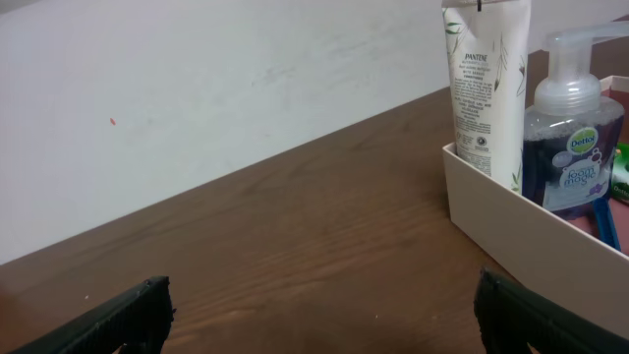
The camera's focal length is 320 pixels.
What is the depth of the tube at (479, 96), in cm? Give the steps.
Real span ≈ 5.2 cm
Opposite edges: (452, 96), (525, 96)
Span in pixels = 525 - 452 = 73 px
Depth = focal length * real span / span in pixels = 320 * 5.2 / 73 = 22.8 cm
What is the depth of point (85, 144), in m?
0.55
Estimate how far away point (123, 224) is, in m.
0.58
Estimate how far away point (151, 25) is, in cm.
49.1
